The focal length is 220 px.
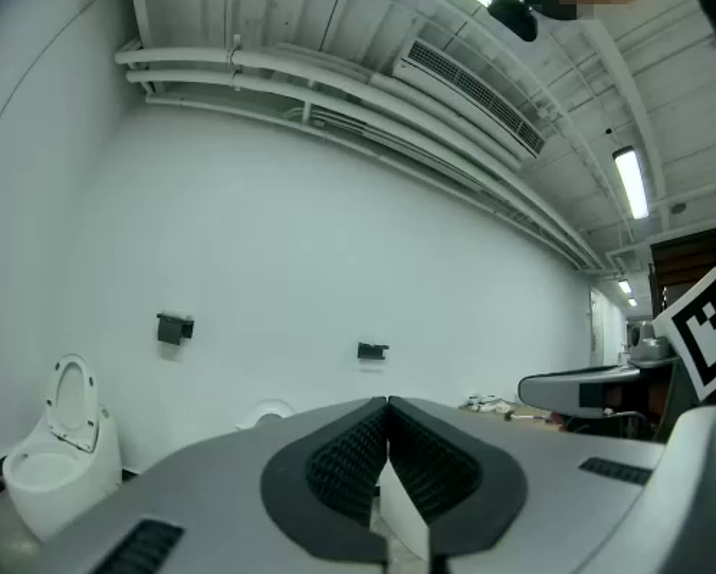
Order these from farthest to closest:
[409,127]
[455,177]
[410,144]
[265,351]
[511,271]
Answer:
1. [511,271]
2. [455,177]
3. [410,144]
4. [409,127]
5. [265,351]

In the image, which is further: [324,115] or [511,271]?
[511,271]

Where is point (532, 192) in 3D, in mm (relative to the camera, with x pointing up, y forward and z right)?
(876, 1508, 1551)

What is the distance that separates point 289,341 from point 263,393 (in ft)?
1.065

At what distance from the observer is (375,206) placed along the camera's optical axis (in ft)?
4.964

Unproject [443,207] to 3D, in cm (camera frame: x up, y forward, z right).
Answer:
(69.6, 173.7, 73.2)

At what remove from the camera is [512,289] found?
1902 mm

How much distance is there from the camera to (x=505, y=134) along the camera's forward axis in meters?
1.182

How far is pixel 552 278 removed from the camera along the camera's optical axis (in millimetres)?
2286

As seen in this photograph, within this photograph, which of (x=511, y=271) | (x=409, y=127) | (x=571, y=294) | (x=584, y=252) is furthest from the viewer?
(x=571, y=294)

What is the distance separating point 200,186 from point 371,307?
4.333 ft

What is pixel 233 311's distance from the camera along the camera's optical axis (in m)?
1.124

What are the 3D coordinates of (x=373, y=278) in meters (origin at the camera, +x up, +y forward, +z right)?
(0.056, 1.418, 0.098)

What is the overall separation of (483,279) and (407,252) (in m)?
0.829

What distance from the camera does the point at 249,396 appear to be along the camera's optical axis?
1.075 meters

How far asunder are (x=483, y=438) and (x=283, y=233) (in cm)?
136.0

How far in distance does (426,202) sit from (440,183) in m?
0.212

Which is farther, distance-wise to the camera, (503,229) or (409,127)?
(503,229)

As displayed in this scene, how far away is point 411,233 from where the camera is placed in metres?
1.576

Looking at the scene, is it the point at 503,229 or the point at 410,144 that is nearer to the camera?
the point at 410,144

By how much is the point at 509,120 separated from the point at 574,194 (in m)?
1.521

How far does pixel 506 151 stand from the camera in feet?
4.342

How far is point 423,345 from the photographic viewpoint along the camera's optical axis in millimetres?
1459
